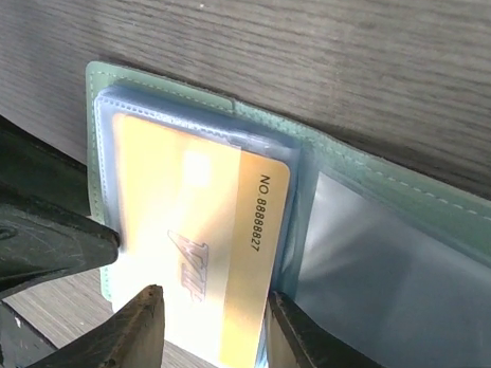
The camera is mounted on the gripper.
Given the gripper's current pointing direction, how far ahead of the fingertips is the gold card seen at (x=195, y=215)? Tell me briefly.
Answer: About 1.6 cm.
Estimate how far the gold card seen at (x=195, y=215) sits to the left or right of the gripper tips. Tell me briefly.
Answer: 0.5 cm left, more or less.
